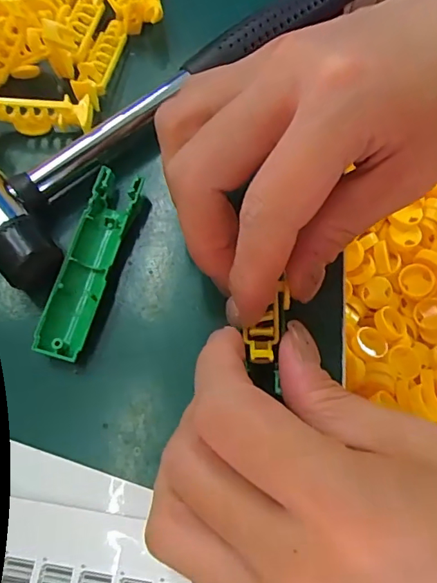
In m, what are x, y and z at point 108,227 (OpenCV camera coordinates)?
(-0.045, -0.026, 0.196)

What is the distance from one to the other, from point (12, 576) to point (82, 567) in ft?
0.074

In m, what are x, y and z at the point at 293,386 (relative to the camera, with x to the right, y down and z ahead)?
(0.025, 0.031, 0.158)

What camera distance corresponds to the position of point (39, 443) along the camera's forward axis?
0.172m

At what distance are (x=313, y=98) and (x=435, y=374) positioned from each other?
0.184 m

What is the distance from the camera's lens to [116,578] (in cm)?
15.5

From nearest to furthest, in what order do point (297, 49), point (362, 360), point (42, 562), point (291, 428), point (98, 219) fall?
1. point (291, 428)
2. point (297, 49)
3. point (42, 562)
4. point (98, 219)
5. point (362, 360)

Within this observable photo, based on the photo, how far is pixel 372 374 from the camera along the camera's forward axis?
0.252 meters

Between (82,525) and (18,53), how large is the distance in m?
0.192

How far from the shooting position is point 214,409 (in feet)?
0.396

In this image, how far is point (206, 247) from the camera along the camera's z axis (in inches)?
6.19

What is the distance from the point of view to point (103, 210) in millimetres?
199

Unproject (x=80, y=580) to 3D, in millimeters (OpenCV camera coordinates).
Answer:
(-45, 93, 154)

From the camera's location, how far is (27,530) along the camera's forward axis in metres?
0.160

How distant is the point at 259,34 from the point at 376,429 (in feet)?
0.558

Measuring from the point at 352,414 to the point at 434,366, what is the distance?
0.138 m

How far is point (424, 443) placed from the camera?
0.428 ft

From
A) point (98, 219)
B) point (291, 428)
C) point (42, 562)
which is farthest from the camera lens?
point (98, 219)

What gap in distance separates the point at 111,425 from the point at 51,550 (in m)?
0.043

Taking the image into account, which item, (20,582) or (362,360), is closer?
(20,582)

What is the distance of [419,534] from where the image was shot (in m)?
0.104

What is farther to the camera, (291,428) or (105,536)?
(105,536)

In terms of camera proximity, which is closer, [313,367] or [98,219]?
[313,367]
